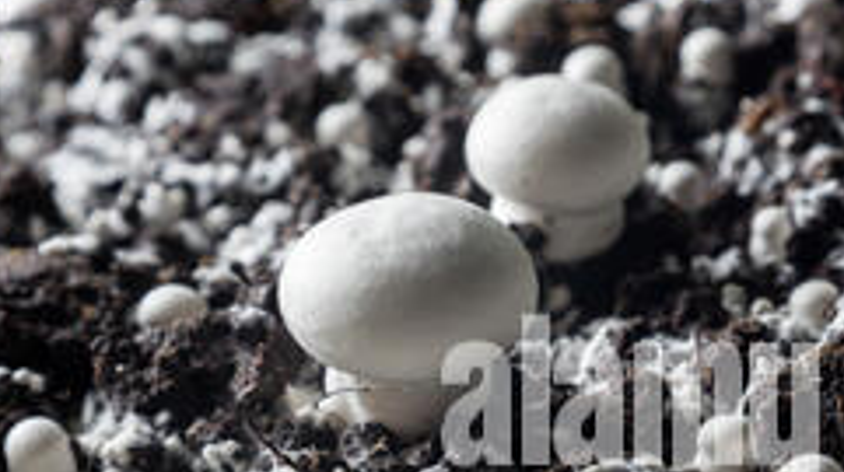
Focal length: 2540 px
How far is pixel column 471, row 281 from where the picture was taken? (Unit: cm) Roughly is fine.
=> Pixel column 471, row 281 appears at a camera distance of 32 cm.
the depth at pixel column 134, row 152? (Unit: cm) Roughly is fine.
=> The estimated depth of pixel column 134, row 152 from the camera is 41 cm.
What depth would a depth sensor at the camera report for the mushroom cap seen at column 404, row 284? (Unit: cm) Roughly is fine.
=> The estimated depth of the mushroom cap seen at column 404, row 284 from the camera is 32 cm.
